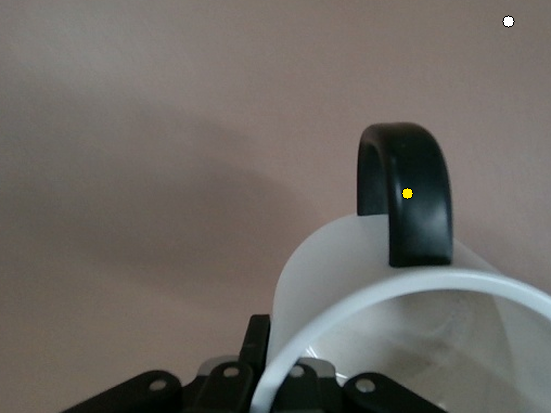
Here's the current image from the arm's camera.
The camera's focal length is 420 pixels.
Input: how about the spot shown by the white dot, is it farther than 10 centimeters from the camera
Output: Yes
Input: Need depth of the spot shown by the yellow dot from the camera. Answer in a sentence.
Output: The range from the camera to the spot shown by the yellow dot is 10.4 centimeters.
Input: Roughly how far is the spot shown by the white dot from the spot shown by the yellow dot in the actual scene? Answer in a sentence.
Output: distance from the spot shown by the white dot to the spot shown by the yellow dot is roughly 27.7 centimeters
